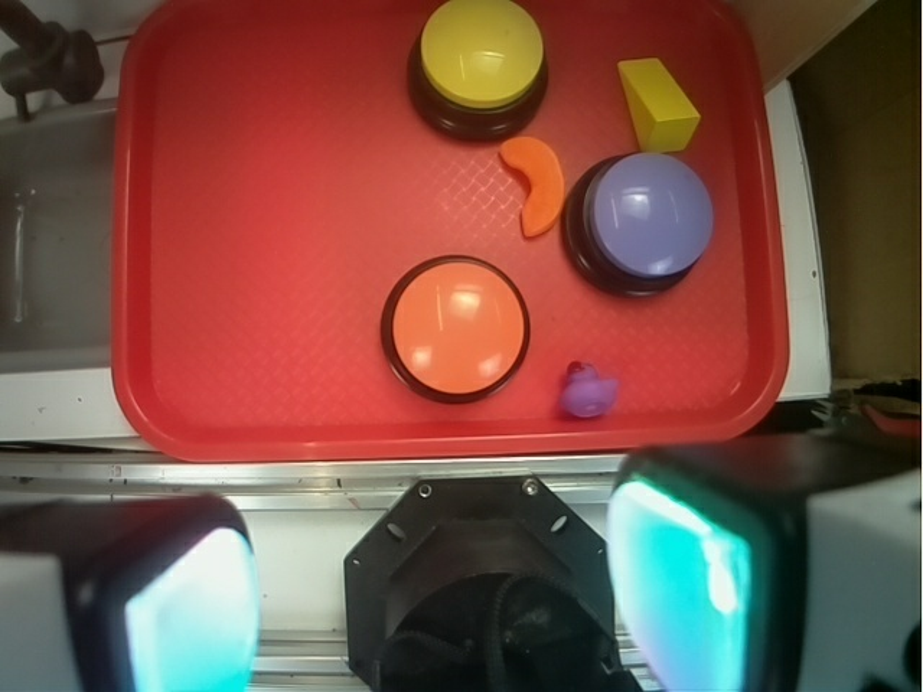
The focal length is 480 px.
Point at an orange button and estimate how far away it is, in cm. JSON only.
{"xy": [455, 329], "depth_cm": 25.7}
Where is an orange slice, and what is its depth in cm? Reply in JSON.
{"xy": [541, 185], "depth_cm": 28.5}
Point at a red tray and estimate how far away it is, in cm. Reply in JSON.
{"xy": [258, 289], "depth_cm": 28.7}
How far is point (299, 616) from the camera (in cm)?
27.6
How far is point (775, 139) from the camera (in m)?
0.30
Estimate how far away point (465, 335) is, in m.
0.26
